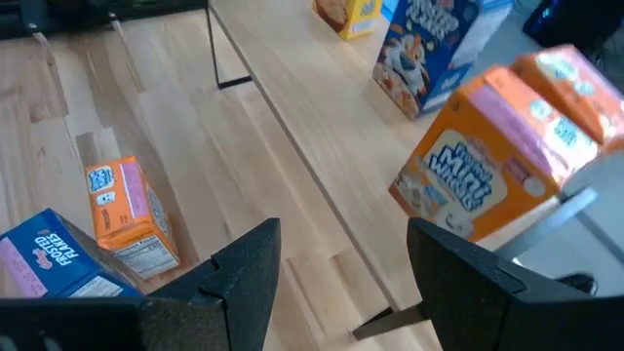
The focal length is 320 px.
Q1. If the orange cereal box at (x=556, y=71) stays put, which way does the blue cereal box at (x=441, y=30) go to reach it, right or left?
A1. Right

Q2. quick one: in the image, would the yellow cereal box at (x=349, y=15) go down or up to get to the orange cereal box at (x=556, y=71)?
A2. Down

Q3. To bring the orange cereal box at (x=556, y=71) to the yellow cereal box at (x=349, y=15), should the robot move it toward the left or the right side of the image?
A3. Left

